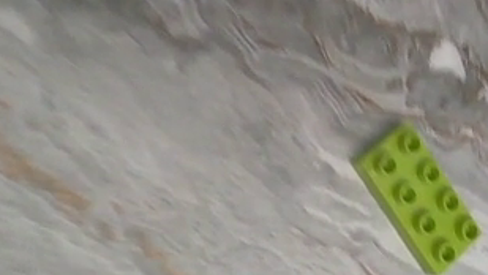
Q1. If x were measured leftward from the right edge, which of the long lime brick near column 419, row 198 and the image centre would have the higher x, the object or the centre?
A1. the centre

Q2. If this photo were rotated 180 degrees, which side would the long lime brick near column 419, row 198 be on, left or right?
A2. left

